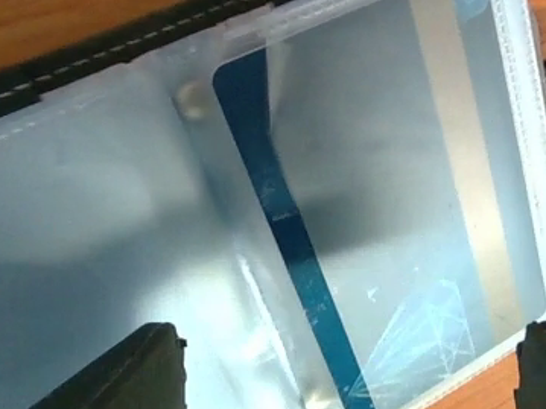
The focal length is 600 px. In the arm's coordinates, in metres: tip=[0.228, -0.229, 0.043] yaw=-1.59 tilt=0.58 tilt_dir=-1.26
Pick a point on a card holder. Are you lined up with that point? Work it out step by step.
Card holder: pixel (295, 169)
Where the gripper would land: (293, 306)
Gap right in the image ≈ 0.000 m
Gap up in the image ≈ 0.027 m
Image right, in the arm's axes = (cos(yaw), sin(yaw)) = (cos(-1.59), sin(-1.59)) = (-0.019, -1.000)
Image up, in the arm's axes = (-sin(yaw), cos(yaw)) = (1.000, -0.019)
Move = gap right · image right + gap up · image up = 0.000 · (-0.019, -1.000) + 0.027 · (1.000, -0.019) = (0.027, -0.001) m
Target = tip + move = (0.228, -0.229) + (0.027, -0.001) = (0.255, -0.230) m
Length of the move = √(0.027² + (-0.001)²) = 0.027 m
Lined up (within 0.02 m)? 0.027 ≥ 0.02, so no
